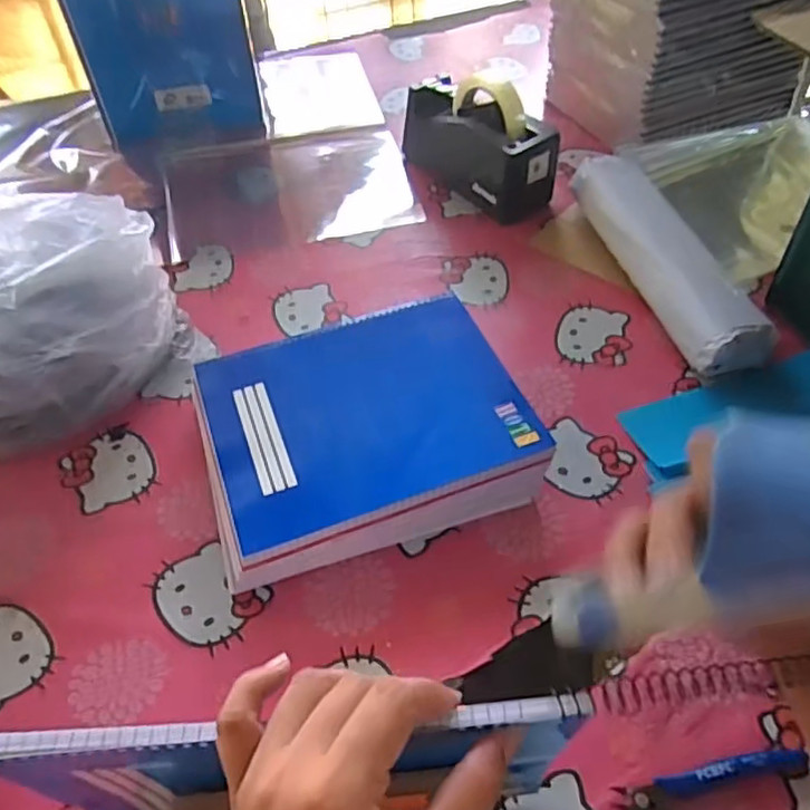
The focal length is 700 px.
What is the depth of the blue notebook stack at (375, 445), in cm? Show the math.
Edge pixels: (212, 499), (534, 409)
Physical size ≈ 28.3 cm
Size in pixels = √((534 - 212)² + (499 - 409)²) = 334 px
Distance = focal length × physical size / size in pixels = 700 × 28.3 / 334 = 59.3 cm
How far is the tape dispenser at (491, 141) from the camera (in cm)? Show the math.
Edge pixels: (402, 149), (559, 149)
Physical size ≈ 18.6 cm
Size in pixels = 559 - 402 = 157 px
Distance = focal length × physical size / size in pixels = 700 × 18.6 / 157 = 82.9 cm
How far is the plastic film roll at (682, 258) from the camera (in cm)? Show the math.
Edge pixels: (580, 165), (752, 368)
Physical size ≈ 26.9 cm
Size in pixels = √((752 - 580)² + (368 - 165)²) = 266 px
Distance = focal length × physical size / size in pixels = 700 × 26.9 / 266 = 70.8 cm
